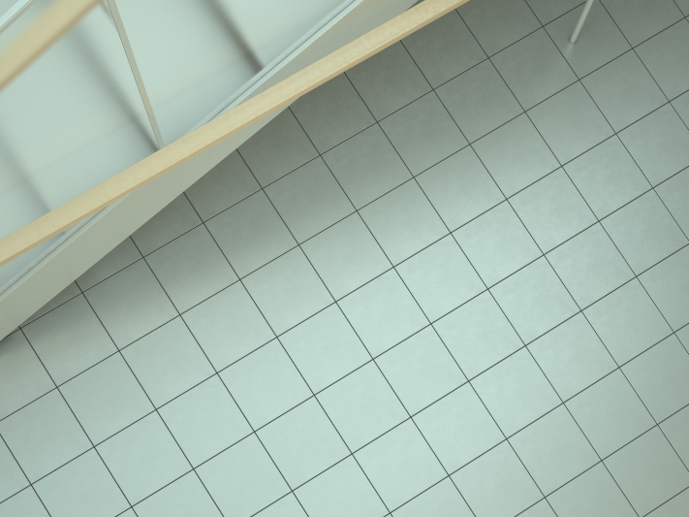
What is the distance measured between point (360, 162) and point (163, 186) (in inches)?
41.4

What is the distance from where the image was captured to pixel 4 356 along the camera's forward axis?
383 cm

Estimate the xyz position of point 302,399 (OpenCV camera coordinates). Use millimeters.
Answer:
(-194, 623, 3786)

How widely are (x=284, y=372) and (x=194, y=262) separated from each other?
0.67 meters

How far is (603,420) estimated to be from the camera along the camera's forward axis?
12.4ft

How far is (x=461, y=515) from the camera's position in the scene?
11.8 ft

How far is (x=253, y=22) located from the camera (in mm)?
3179

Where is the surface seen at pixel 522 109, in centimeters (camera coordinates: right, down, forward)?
(87, -69, 439)

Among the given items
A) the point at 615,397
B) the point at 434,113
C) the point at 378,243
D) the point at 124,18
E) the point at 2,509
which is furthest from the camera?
the point at 434,113

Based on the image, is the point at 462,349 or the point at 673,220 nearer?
the point at 462,349

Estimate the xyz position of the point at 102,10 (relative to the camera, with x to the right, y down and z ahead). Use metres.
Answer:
(-0.69, -0.67, 2.73)

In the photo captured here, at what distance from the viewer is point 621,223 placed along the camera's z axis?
164 inches

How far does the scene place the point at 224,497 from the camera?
3.60 meters

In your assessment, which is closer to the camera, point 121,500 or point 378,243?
point 121,500

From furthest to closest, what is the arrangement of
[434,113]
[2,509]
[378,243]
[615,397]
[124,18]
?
[434,113], [378,243], [615,397], [2,509], [124,18]

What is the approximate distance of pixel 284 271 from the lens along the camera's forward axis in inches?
159

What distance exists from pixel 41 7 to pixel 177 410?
69.1 inches

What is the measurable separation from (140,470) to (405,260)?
1.57 m

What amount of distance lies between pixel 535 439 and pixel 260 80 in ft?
6.20

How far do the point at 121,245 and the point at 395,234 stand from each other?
128cm

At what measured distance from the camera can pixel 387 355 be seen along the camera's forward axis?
3.88 m

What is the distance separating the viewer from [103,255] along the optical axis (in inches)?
147

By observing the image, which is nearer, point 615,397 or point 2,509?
point 2,509
